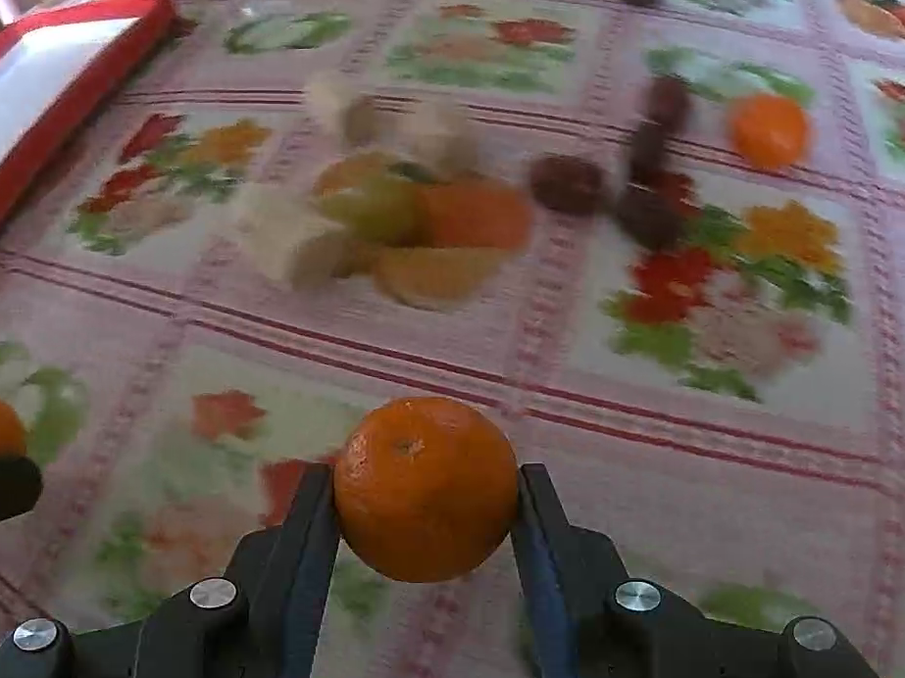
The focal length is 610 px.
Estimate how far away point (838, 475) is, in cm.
13.9
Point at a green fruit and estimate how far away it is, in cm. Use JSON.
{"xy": [381, 210], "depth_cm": 20.1}
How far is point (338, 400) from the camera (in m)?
0.181
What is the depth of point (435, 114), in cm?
21.2
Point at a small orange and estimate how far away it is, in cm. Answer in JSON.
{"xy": [425, 470], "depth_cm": 10.0}
